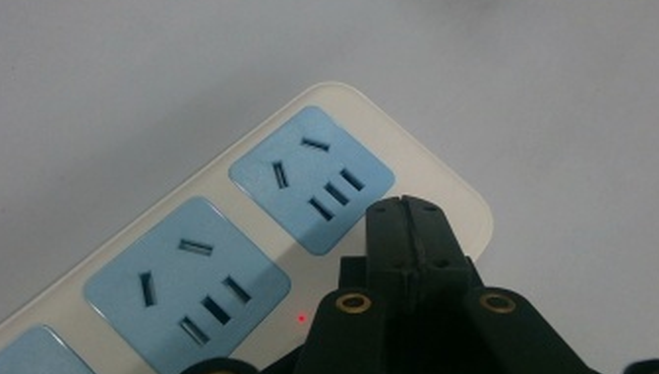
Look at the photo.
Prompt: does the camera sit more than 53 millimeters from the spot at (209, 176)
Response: Yes.

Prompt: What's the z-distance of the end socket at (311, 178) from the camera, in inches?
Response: It's 4.6 inches away.

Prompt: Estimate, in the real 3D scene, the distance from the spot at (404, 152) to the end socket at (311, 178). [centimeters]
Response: About 2.9 centimeters, straight-line.

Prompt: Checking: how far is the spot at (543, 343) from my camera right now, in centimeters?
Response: It's roughly 5.9 centimeters from the lens.

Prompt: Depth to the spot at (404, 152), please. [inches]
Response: Somewhere near 4.9 inches.

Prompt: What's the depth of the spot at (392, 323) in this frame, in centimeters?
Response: Somewhere near 7.8 centimeters.

